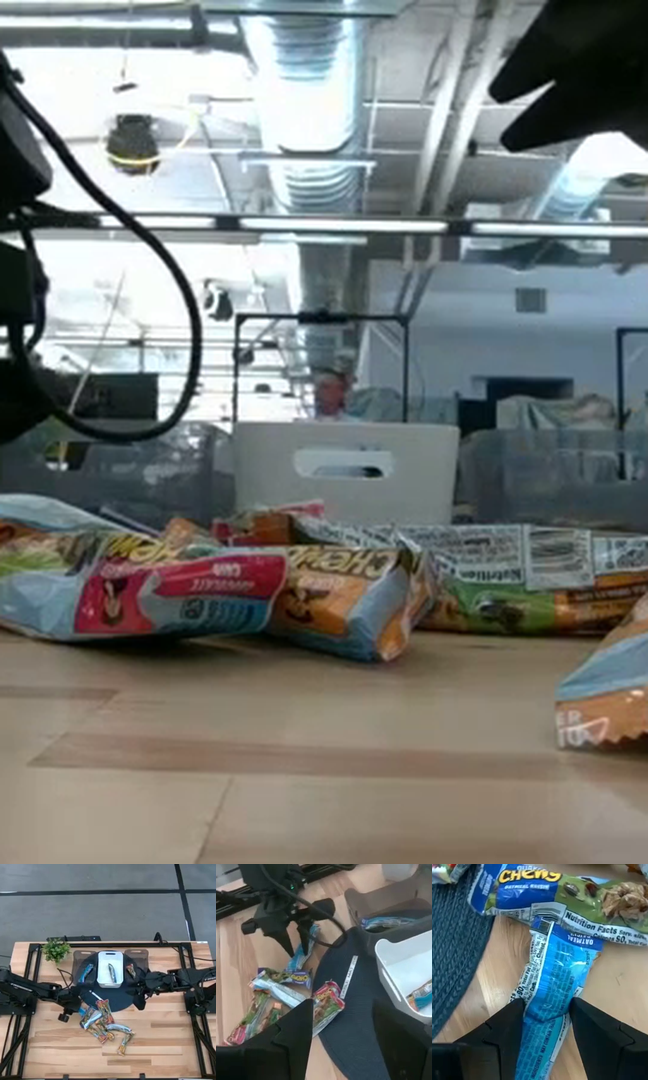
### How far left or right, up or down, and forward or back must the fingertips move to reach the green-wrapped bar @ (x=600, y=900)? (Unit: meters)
0.025 m right / 0.057 m up / 0.006 m forward.

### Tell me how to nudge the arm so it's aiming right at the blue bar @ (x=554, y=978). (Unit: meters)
0.003 m right / 0.019 m up.

